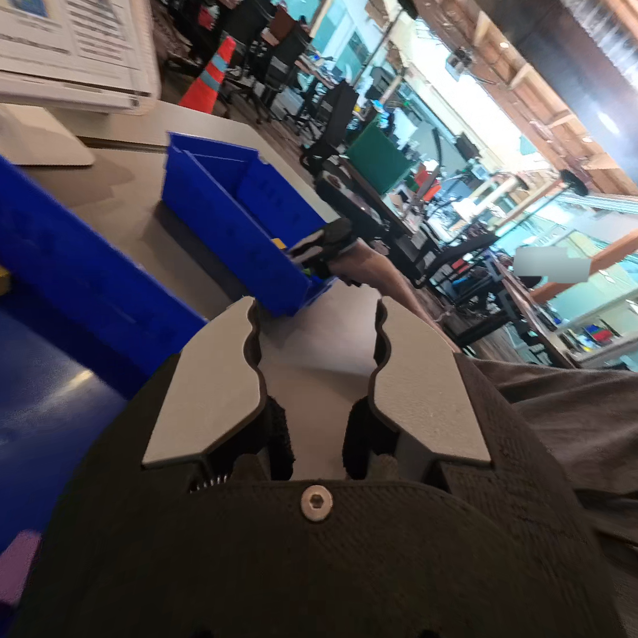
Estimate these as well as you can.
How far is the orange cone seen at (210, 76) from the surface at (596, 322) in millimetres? Around 5664 mm.
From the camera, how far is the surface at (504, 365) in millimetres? Around 457 mm.
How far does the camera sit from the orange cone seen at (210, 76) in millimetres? Around 1719 mm.
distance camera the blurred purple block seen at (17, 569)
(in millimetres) Around 144 mm.
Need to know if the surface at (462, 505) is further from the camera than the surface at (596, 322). Nope.
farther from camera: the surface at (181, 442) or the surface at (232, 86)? The surface at (232, 86).
